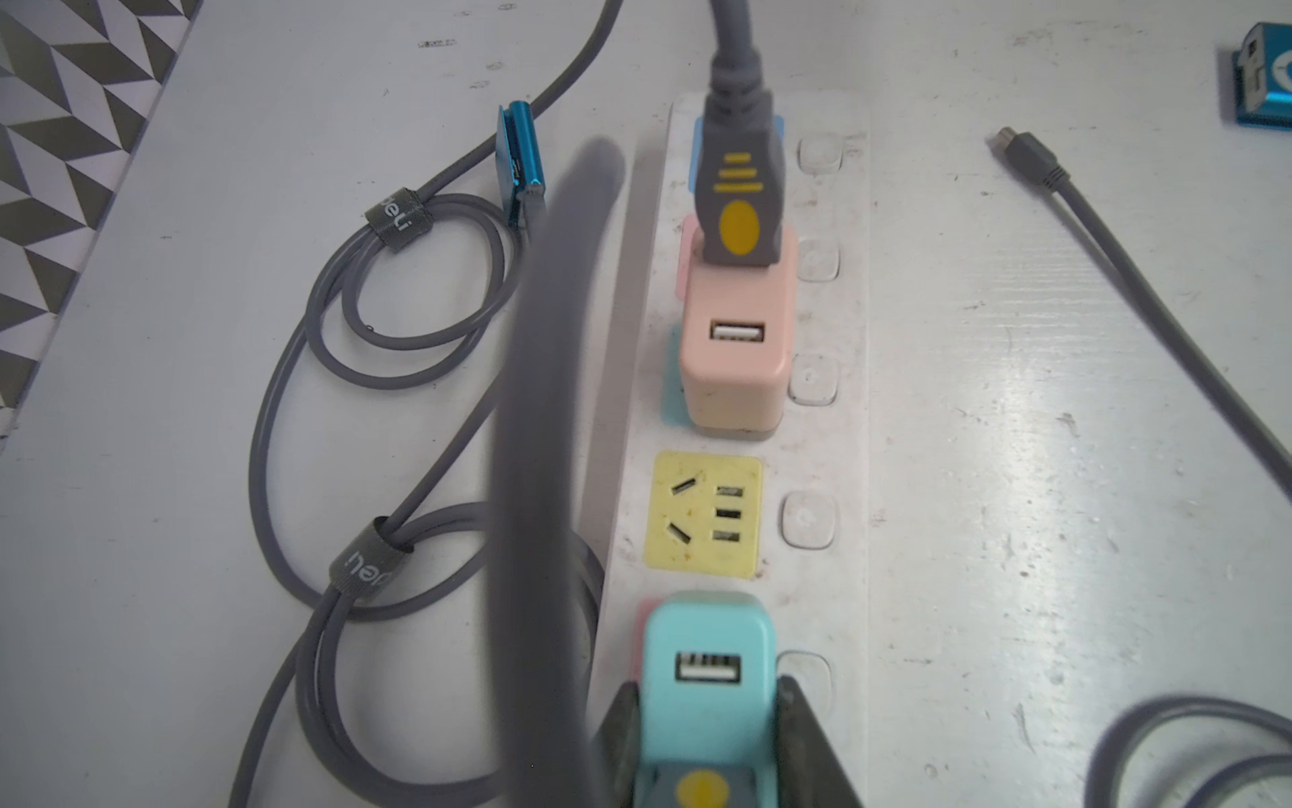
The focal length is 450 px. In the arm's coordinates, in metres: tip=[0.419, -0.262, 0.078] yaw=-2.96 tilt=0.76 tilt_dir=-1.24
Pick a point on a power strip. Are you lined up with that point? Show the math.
Power strip: pixel (809, 584)
Where the gripper would land if lowered straight down: (714, 645)
Error right in the picture: about 0.030 m
Error up in the picture: about 0.020 m
Picture right, in the arm's axes = (cos(yaw), sin(yaw)) = (cos(-2.96), sin(-2.96)) = (-0.984, -0.181)
Picture up, in the arm's axes = (-sin(yaw), cos(yaw)) = (0.181, -0.984)
Move = error right * picture right + error up * picture up = 0.030 * (-0.984, -0.181) + 0.020 * (0.181, -0.984) = (-0.026, -0.025) m
Target = tip + move = (0.419, -0.262) + (-0.026, -0.025) = (0.393, -0.287) m
Length of the move = sqrt((-0.026)^2 + (-0.025)^2) = 0.036 m
Lined up (within 0.02 m)? 0.036 >= 0.02, so no
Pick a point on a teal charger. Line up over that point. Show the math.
Teal charger: pixel (693, 691)
Where the gripper would land if lowered straight down: (714, 645)
Error right in the picture: about 0.003 m
Error up in the picture: about 0.003 m
Picture right, in the arm's axes = (cos(yaw), sin(yaw)) = (cos(-2.96), sin(-2.96)) = (-0.984, -0.181)
Picture up, in the arm's axes = (-sin(yaw), cos(yaw)) = (0.181, -0.984)
Move = error right * picture right + error up * picture up = 0.003 * (-0.984, -0.181) + 0.003 * (0.181, -0.984) = (-0.002, -0.003) m
Target = tip + move = (0.419, -0.262) + (-0.002, -0.003) = (0.417, -0.265) m
Length of the move = sqrt((-0.002)^2 + (-0.003)^2) = 0.004 m
Lined up to begin with (within 0.02 m)? 0.004 < 0.02, so yes
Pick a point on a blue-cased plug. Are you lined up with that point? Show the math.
Blue-cased plug: pixel (518, 161)
Where the gripper would land if lowered straight down: (714, 645)
Error right in the picture: about -0.075 m
Error up in the picture: about 0.177 m
Picture right, in the arm's axes = (cos(yaw), sin(yaw)) = (cos(-2.96), sin(-2.96)) = (-0.984, -0.181)
Picture up, in the arm's axes = (-sin(yaw), cos(yaw)) = (0.181, -0.984)
Move = error right * picture right + error up * picture up = -0.075 * (-0.984, -0.181) + 0.177 * (0.181, -0.984) = (0.106, -0.161) m
Target = tip + move = (0.419, -0.262) + (0.106, -0.161) = (0.525, -0.423) m
Length of the move = sqrt(0.106^2 + (-0.161)^2) = 0.193 m
Lined up (within 0.02 m)? 0.193 >= 0.02, so no
